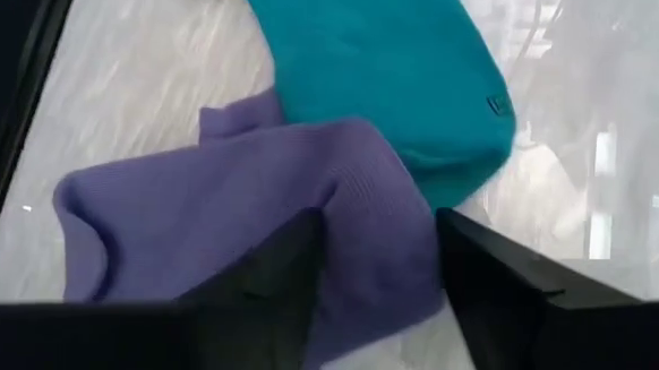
If this image were projected onto a thin translucent screen, which side of the purple sock at pixel 231,207 would the teal sock at pixel 376,65 seem to be on, right or left, to someone standing beside the projector?
a: left b: right
Answer: b
Reading this photo right to left, which comes first, the purple sock at pixel 231,207 or the teal sock at pixel 376,65?
a: the purple sock b: the teal sock
Answer: b
